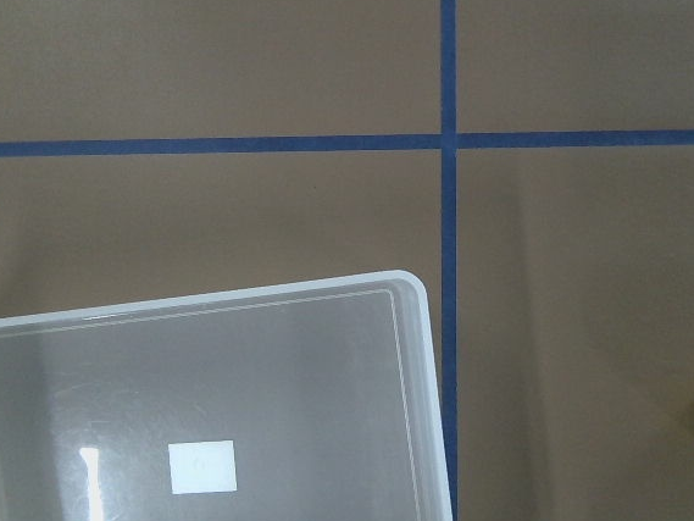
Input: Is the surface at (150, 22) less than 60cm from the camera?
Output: yep
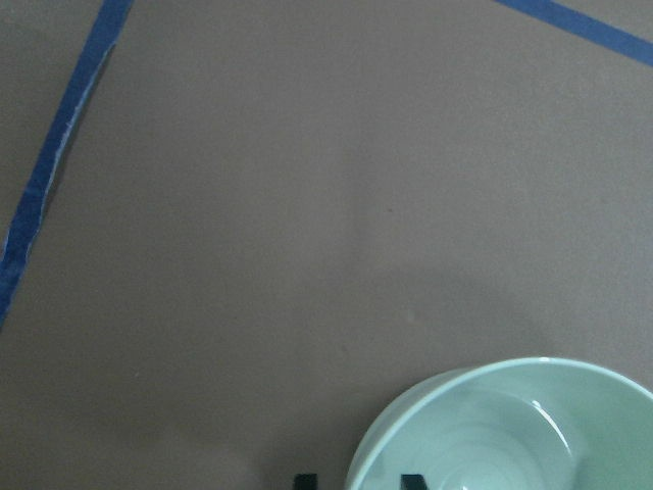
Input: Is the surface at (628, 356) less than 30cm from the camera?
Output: yep
